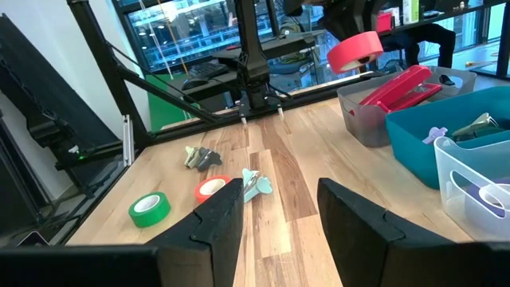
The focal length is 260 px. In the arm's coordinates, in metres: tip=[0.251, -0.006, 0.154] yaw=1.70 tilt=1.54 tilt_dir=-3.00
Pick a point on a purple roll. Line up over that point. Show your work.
Purple roll: at (495, 207)
Going straight down, the gripper lands: below the picture
Offset right in the picture ~ 0.173 m
Offset up in the picture ~ 0.097 m
Picture right, in the arm's axes = (cos(yaw), sin(yaw)) = (cos(1.70), sin(1.70)) = (-0.129, 0.992)
Picture up, in the arm's axes = (-sin(yaw), cos(yaw)) = (-0.992, -0.129)
Move = offset right * picture right + offset up * picture up = 0.173 * (-0.129, 0.992) + 0.097 * (-0.992, -0.129) = (-0.119, 0.159) m
New position = tip + move = (0.251, -0.006) + (-0.119, 0.159) = (0.132, 0.153) m
Length of the move = sqrt((-0.119)**2 + 0.159**2) = 0.199 m
Lined up before the move (within 0.02 m)? 0.199 >= 0.02, so no
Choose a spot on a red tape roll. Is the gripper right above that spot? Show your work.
Red tape roll: at (358, 48)
Going straight down, the gripper lands: below the picture
Offset right in the picture ~ 0.111 m
Offset up in the picture ~ 0.220 m
Picture right, in the arm's axes = (cos(yaw), sin(yaw)) = (cos(1.70), sin(1.70)) = (-0.129, 0.992)
Picture up, in the arm's axes = (-sin(yaw), cos(yaw)) = (-0.992, -0.129)
Move = offset right * picture right + offset up * picture up = 0.111 * (-0.129, 0.992) + 0.220 * (-0.992, -0.129) = (-0.233, 0.082) m
New position = tip + move = (0.251, -0.006) + (-0.233, 0.082) = (0.018, 0.076) m
Length of the move = sqrt((-0.233)**2 + 0.082**2) = 0.247 m
Lined up (within 0.02 m)? 0.247 >= 0.02, so no
